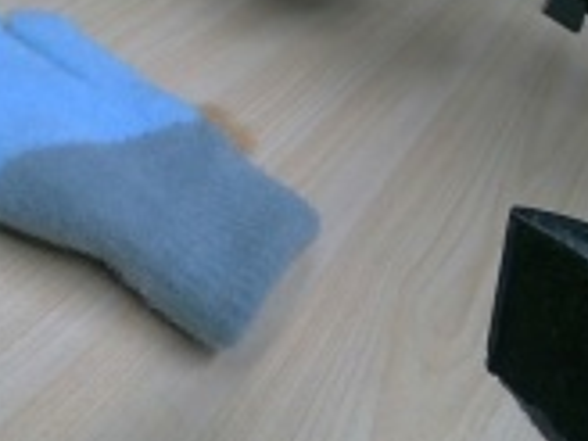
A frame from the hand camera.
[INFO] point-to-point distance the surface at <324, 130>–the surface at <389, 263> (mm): 55
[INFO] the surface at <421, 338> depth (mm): 213
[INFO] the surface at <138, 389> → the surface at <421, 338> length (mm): 83
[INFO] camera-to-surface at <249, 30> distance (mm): 281
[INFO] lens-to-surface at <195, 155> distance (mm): 196
